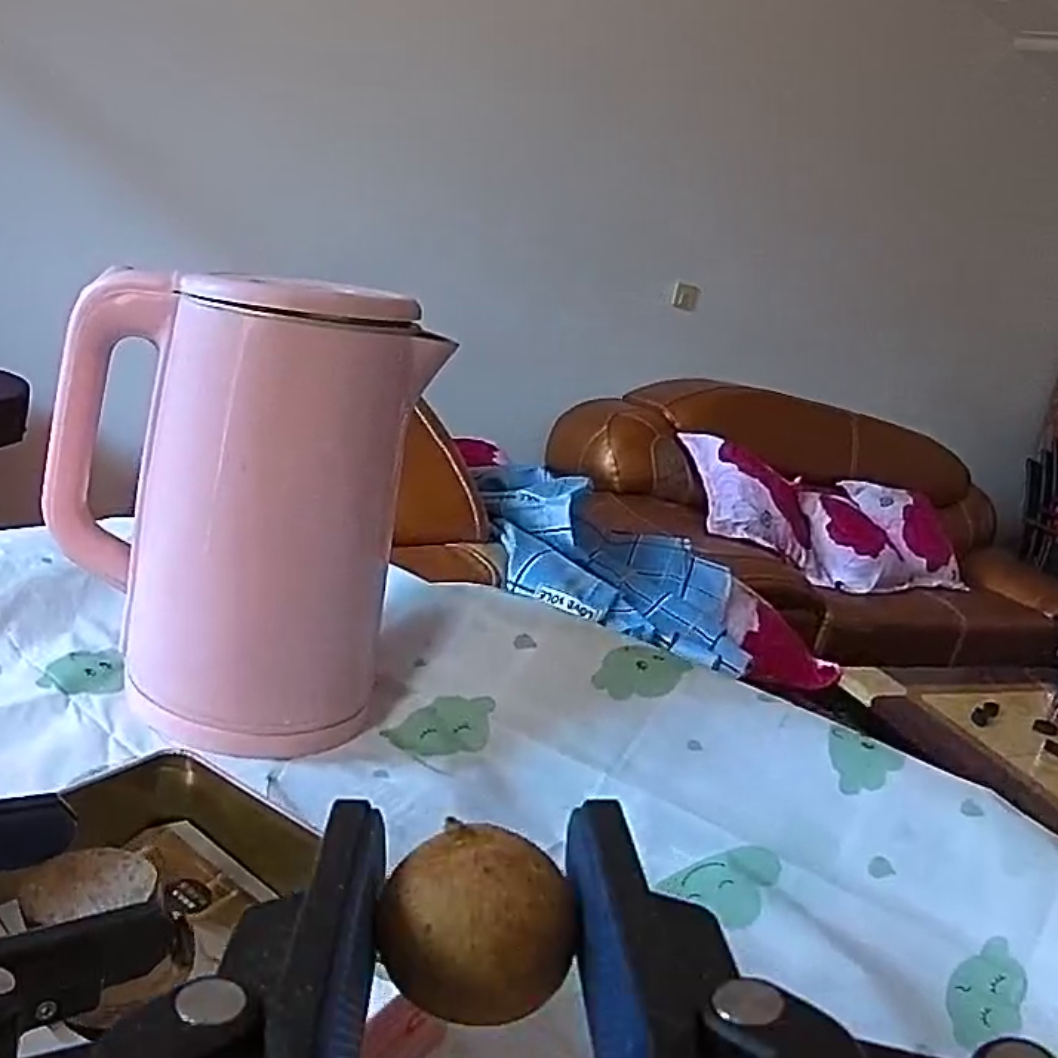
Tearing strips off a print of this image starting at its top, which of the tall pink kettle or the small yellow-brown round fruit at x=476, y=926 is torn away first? the tall pink kettle
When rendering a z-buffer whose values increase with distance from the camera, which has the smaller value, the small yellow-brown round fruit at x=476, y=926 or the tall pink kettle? the small yellow-brown round fruit
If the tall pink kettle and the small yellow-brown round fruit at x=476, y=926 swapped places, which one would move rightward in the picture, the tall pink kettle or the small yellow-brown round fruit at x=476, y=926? the tall pink kettle
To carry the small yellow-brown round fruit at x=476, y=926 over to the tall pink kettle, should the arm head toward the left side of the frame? yes
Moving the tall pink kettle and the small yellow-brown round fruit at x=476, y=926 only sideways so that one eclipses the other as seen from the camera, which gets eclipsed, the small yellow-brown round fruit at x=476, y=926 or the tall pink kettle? the tall pink kettle
